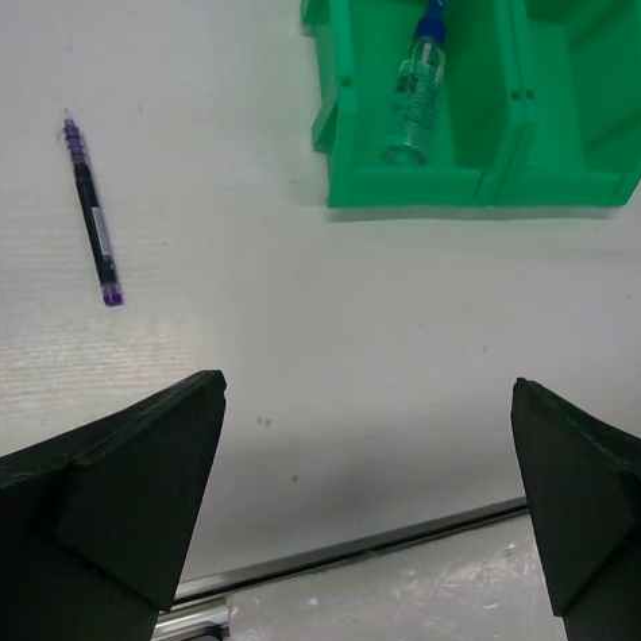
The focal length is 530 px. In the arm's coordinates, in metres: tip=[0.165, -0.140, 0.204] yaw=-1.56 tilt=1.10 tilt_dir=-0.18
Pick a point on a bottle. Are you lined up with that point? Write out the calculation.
Bottle: pixel (420, 74)
Spot straight below the gripper: (268, 408)
Offset right in the image ≈ 0.090 m
Offset up in the image ≈ 0.235 m
Image right, in the arm's axes = (cos(yaw), sin(yaw)) = (cos(-1.56), sin(-1.56)) = (0.011, -1.000)
Image up, in the arm's axes = (-sin(yaw), cos(yaw)) = (1.000, 0.011)
Move = offset right · image right + offset up · image up = 0.090 · (0.011, -1.000) + 0.235 · (1.000, 0.011) = (0.236, -0.087) m
Target = tip + move = (0.165, -0.140) + (0.236, -0.087) = (0.401, -0.227) m
Length of the move = √(0.236² + (-0.087)²) = 0.252 m
Lined up (within 0.02 m)? 0.252 ≥ 0.02, so no
